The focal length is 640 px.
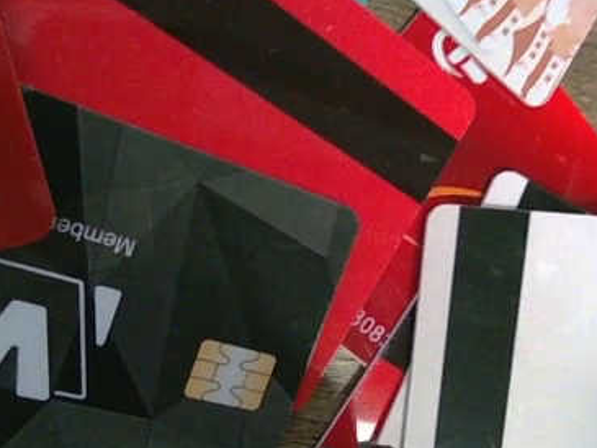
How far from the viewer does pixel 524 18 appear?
0.306 feet

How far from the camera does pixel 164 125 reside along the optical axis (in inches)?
3.16

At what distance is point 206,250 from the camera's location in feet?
0.277

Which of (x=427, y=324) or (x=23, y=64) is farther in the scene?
(x=427, y=324)

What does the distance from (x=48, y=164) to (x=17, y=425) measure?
0.107 ft

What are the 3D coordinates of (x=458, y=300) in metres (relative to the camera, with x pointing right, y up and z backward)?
(0.025, -0.012, -0.097)

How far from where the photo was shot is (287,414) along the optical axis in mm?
92

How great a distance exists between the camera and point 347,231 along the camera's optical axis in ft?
0.296

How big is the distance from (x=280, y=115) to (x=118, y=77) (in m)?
0.020

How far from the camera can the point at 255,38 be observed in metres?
0.082

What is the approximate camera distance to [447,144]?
93mm

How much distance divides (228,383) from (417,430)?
32 mm

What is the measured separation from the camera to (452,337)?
9.7cm

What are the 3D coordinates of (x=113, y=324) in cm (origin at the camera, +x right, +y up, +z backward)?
(-2.3, -1.3, -8.2)

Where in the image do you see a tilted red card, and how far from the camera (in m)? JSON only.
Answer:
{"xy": [378, 345], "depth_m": 0.096}

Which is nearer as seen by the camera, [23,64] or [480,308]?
[23,64]

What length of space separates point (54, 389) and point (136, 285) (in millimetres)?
16

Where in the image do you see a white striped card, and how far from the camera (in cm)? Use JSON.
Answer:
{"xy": [566, 362], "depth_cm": 10.4}

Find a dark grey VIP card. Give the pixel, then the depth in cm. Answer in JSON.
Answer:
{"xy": [94, 327], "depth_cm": 8.1}
